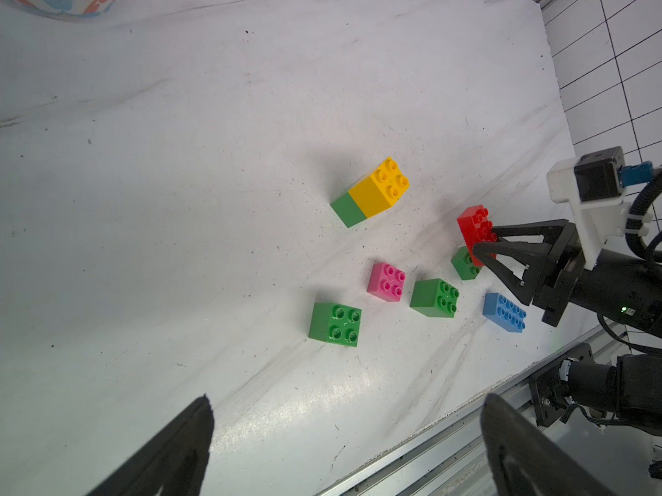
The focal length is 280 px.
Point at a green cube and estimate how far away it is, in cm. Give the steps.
Position in the image: (334, 319)
Edges: (311, 319), (359, 327)
Size in pixels = sqrt((359 - 311)^2 + (327 - 319)^2) = 49 px
True size ≈ 4.4 cm
Distance from the camera = focal length * true size / size in pixels = 280 * 4.4 / 49 = 25.1 cm
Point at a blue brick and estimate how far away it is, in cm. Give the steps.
Position in the image: (500, 311)
Edges: (484, 300), (525, 326)
Size in pixels = sqrt((525 - 484)^2 + (326 - 300)^2) = 49 px
True size ≈ 6.6 cm
Distance from the camera = focal length * true size / size in pixels = 280 * 6.6 / 49 = 37.7 cm
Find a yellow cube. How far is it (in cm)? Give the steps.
Position in the image: (381, 188)
Edges: (368, 174), (393, 204)
Size in pixels = sqrt((393 - 368)^2 + (204 - 174)^2) = 39 px
True size ≈ 3.2 cm
Distance from the camera = focal length * true size / size in pixels = 280 * 3.2 / 39 = 23.0 cm
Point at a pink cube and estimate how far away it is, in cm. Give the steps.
Position in the image: (386, 283)
Edges: (370, 277), (403, 286)
Size in pixels = sqrt((403 - 370)^2 + (286 - 277)^2) = 34 px
True size ≈ 3.6 cm
Distance from the camera = focal length * true size / size in pixels = 280 * 3.6 / 34 = 29.6 cm
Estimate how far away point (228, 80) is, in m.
0.264
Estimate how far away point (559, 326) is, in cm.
48.6
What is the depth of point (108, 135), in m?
0.212
